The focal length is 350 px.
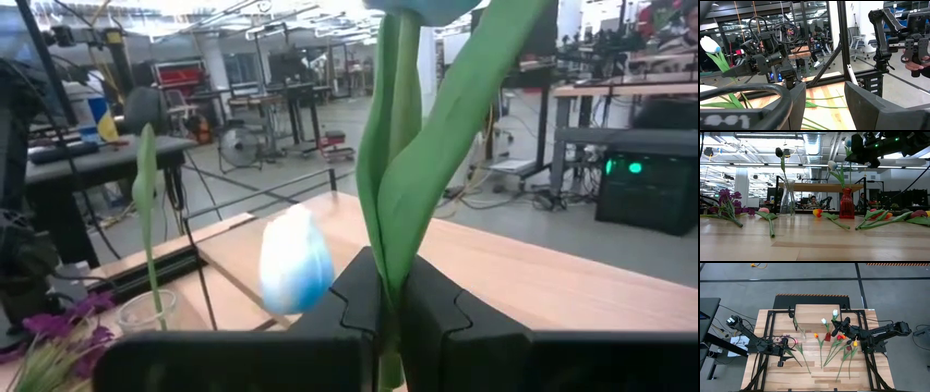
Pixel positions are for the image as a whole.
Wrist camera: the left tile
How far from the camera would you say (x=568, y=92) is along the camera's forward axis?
7.946 feet

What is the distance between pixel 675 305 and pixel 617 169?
2525mm

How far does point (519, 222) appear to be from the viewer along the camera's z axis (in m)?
2.473

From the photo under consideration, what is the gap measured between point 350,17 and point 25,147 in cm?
510.4

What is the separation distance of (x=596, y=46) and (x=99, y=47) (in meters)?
3.082

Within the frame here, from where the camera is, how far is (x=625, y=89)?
2239mm

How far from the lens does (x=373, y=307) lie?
0.067 meters

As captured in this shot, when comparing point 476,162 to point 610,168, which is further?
point 476,162

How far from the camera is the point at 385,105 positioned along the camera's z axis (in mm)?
96

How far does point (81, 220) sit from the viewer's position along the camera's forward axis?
0.922 meters

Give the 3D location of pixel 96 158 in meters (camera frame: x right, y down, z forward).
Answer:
(-0.718, -0.111, 0.991)

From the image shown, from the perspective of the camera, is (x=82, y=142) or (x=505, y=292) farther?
(x=82, y=142)

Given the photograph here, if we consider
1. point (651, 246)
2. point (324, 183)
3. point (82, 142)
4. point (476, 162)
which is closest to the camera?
point (82, 142)

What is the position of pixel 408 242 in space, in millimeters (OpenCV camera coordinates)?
(14, 11, 86)

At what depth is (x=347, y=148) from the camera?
4652 millimetres

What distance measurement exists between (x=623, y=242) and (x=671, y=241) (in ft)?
0.837

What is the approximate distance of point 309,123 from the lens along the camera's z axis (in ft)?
16.722
